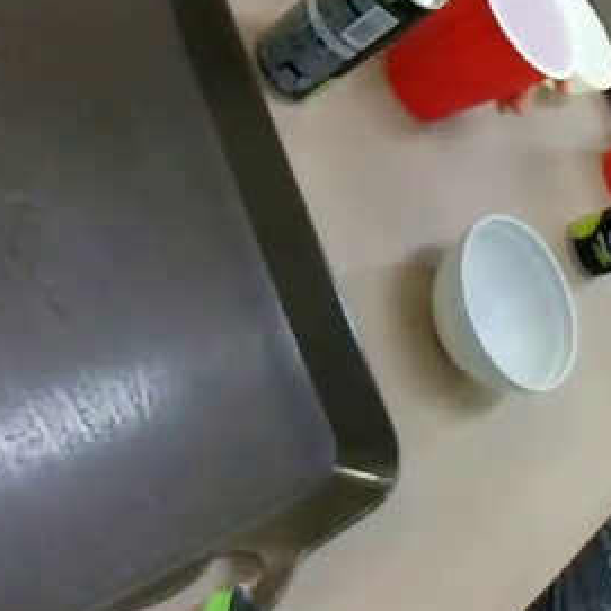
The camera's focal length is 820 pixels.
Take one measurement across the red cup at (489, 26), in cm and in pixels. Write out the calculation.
Real size ≈ 13.0 cm
Edges: (387, 62), (557, 3)
Size in the image = √((557 - 387)² + (62 - 3)²) = 180 px
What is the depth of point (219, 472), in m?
0.376
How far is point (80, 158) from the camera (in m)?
0.357
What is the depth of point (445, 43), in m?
0.529
